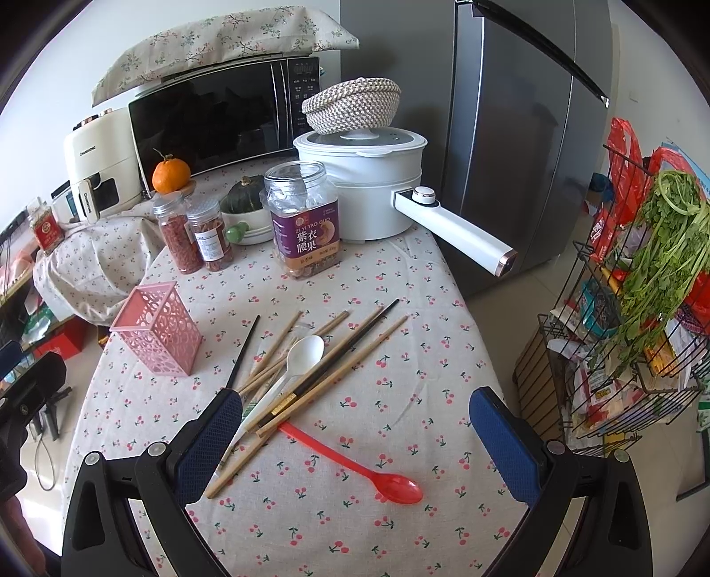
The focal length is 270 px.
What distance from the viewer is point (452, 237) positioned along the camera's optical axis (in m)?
0.340

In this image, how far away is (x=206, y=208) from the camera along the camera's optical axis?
0.359 metres

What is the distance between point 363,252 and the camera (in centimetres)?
46.3

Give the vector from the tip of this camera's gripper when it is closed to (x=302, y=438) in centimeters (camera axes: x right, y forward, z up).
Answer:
(-5.3, 11.1, -8.6)

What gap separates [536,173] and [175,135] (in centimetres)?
88.2

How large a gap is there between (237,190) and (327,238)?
21.7 cm

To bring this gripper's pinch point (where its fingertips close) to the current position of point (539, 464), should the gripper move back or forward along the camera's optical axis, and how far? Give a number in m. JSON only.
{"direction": "back", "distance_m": 0.073}

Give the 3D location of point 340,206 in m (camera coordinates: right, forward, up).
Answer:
(-0.027, 0.412, 0.168)

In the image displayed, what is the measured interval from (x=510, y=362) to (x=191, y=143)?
0.962 m

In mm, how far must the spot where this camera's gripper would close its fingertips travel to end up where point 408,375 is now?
186

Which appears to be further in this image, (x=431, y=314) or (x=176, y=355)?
(x=431, y=314)

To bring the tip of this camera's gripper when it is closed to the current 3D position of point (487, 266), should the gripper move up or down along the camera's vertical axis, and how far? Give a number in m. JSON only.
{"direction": "up", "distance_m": 0.094}

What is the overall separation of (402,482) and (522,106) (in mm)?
693

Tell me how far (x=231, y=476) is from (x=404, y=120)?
29.28 inches

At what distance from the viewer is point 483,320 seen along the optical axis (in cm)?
75.4

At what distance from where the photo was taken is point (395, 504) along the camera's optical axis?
7.91 inches

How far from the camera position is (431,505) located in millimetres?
198

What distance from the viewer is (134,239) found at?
0.490m

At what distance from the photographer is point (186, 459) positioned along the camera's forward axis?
6.1 cm

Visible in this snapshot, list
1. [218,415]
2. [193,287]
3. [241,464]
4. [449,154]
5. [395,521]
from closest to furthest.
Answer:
[218,415], [395,521], [241,464], [193,287], [449,154]

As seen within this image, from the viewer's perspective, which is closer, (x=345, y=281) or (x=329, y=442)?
(x=329, y=442)

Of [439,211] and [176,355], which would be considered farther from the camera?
[439,211]

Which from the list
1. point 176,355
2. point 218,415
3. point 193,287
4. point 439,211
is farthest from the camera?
point 193,287

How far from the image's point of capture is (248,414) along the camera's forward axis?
260 millimetres

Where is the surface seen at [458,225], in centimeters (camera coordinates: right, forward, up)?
(13.4, 33.2, 11.4)

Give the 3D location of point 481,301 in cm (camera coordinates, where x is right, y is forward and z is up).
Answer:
(39.4, 80.6, 3.5)

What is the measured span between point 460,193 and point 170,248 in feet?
1.852
